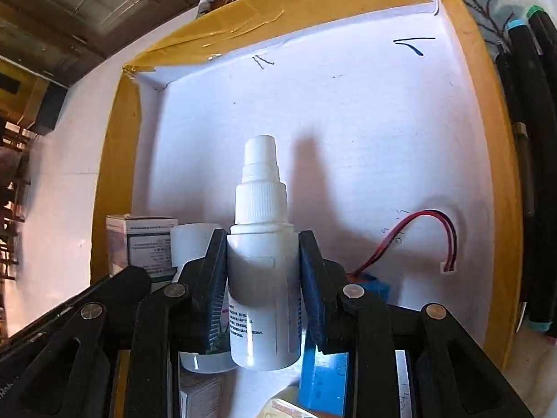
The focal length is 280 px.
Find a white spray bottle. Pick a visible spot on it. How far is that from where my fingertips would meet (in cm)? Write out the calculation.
Where the fingertips would meet: pixel (265, 253), depth: about 12.9 cm
White spray bottle: pixel (263, 266), depth: about 10.0 cm
Ahead = object depth - fingertip depth = 10.0 - 12.9 = -2.9 cm
Right of the fingertips: about -0.1 cm
Down from the fingertips: about -0.3 cm
Straight-line distance = sqrt(ahead^2 + right^2 + down^2) = sqrt((-2.9)^2 + (-0.1)^2 + (-0.3)^2) = 2.9 cm
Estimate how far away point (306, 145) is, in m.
0.139
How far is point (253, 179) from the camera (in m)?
0.112
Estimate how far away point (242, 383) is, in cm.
12.6
